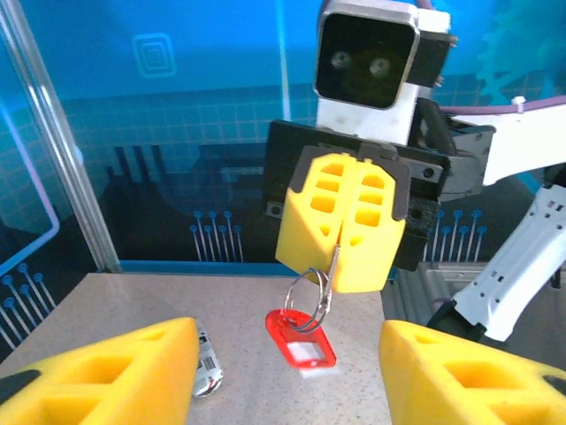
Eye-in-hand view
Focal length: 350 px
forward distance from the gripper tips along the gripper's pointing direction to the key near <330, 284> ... 3 cm.
